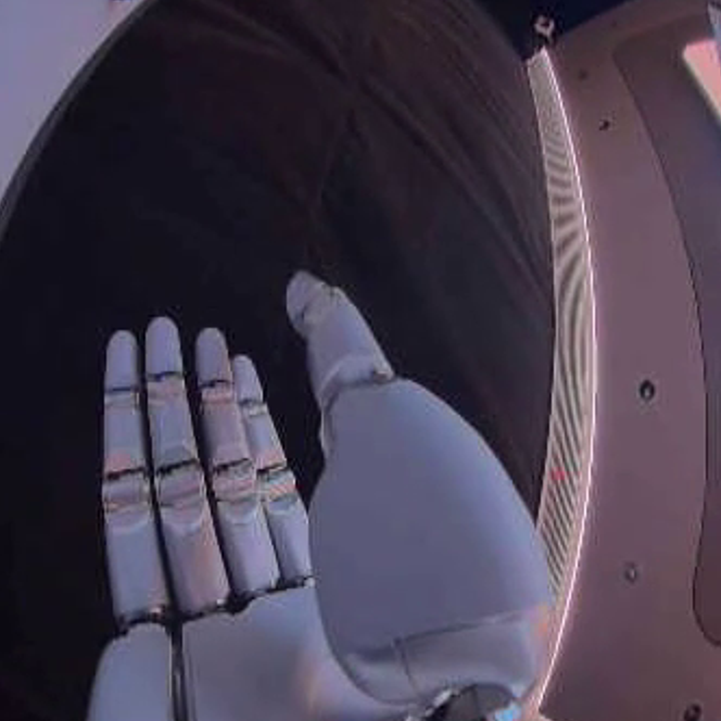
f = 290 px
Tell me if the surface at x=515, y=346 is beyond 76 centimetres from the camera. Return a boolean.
True
